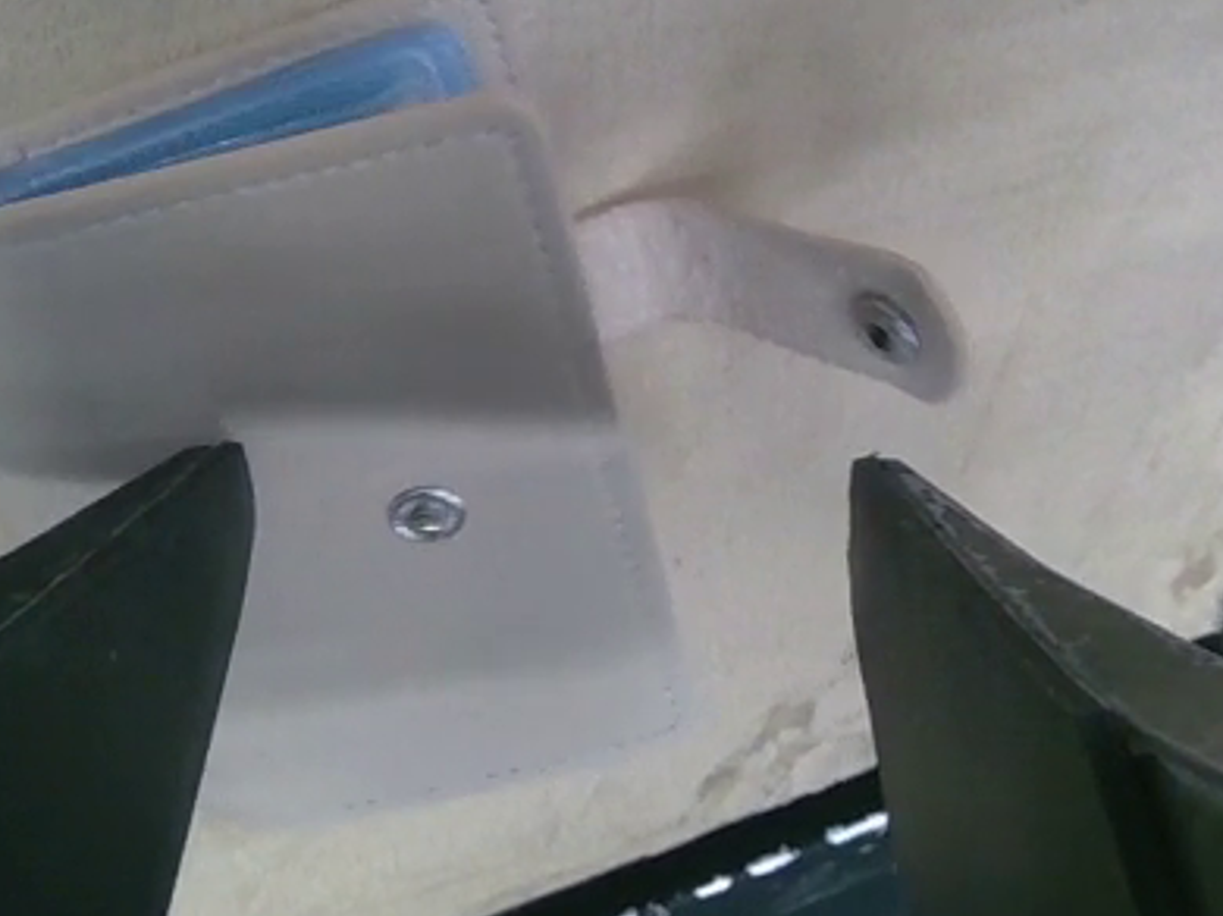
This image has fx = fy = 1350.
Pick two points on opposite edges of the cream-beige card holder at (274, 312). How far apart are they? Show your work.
Real size ≈ 10.1 cm
Edges: (217, 54), (680, 699)
Size in pixels = √((680 − 217)² + (699 − 54)²) = 794 px
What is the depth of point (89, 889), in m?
0.100
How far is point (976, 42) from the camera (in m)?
0.198
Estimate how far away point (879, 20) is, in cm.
18.9
